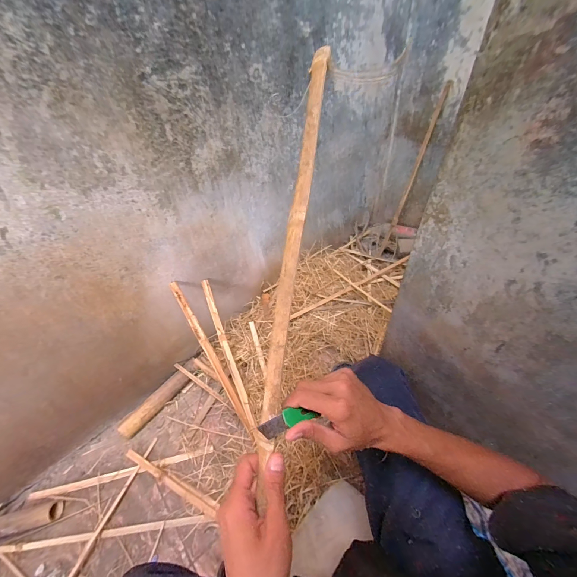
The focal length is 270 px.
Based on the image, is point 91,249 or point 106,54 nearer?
point 106,54

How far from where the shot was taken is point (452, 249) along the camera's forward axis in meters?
0.48

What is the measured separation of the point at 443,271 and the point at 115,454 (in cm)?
120.0

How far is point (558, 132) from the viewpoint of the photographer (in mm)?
310

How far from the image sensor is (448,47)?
0.99m

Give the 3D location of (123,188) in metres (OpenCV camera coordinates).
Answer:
(-0.404, -0.246, 0.672)

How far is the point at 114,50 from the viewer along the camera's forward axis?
535 millimetres

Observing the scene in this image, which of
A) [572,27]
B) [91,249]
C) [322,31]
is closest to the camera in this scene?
[572,27]

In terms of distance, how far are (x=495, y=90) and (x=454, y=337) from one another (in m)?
0.45

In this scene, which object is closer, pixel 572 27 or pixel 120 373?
pixel 572 27

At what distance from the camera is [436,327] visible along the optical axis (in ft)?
2.02

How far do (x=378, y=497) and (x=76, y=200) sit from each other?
2.854ft

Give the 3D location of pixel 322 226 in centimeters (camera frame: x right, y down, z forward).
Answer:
(16.5, -29.8, 131.2)

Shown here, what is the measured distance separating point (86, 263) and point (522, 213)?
2.919 ft

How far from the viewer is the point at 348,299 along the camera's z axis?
120.9 centimetres

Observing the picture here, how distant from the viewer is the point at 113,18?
511 mm

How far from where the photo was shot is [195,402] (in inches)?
42.07

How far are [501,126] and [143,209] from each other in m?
0.76

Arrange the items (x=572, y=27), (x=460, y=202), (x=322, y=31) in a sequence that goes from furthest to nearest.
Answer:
(x=322, y=31) > (x=460, y=202) > (x=572, y=27)

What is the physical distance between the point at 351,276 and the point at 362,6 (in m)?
0.93

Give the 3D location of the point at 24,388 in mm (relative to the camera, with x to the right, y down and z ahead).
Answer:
(-734, 279, 761)

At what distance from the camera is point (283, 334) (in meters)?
0.32

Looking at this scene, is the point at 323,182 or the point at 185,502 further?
the point at 323,182
